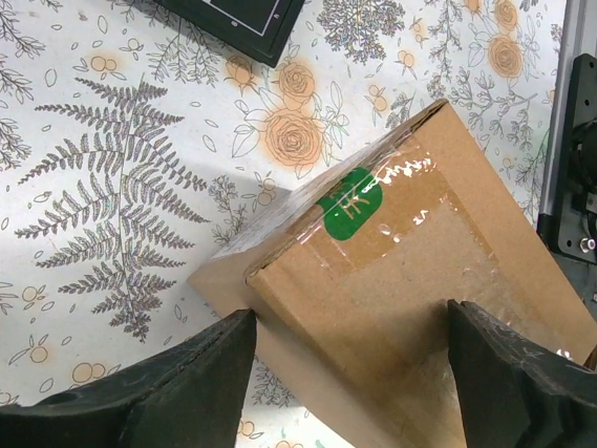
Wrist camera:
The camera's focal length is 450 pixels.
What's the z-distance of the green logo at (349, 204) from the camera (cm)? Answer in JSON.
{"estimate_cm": 13.4}
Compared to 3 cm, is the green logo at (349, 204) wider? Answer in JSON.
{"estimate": false}
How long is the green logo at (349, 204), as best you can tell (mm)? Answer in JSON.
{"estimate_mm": 22}
